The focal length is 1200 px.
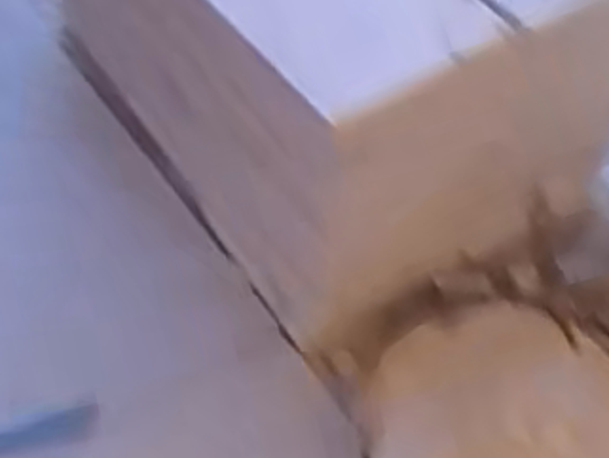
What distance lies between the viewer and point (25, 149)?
0.730m

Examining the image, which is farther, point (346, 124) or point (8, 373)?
point (8, 373)

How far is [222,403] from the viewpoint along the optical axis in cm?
61.8

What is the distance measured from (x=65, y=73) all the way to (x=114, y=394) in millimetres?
233

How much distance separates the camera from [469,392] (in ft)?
1.893

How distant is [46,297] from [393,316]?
18.8cm

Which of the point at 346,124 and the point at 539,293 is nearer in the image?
the point at 346,124

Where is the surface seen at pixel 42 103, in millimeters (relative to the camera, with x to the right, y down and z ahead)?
(-159, -77, 753)

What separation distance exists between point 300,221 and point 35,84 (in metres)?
0.272

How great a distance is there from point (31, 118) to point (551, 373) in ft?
1.169

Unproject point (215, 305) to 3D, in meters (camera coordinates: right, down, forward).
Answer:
(-0.047, 0.040, 0.656)

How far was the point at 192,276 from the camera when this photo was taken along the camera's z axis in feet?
2.201

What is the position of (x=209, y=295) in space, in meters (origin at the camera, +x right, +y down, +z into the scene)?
(-0.050, 0.035, 0.661)

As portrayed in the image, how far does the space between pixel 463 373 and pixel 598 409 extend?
0.067 m

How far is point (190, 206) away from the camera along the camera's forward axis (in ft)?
2.300

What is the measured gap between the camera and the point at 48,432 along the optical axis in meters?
0.622

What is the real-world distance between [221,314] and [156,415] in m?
0.063

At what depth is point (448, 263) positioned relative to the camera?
65.0 cm

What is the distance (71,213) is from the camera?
0.700 metres

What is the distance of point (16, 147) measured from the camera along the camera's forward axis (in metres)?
0.731
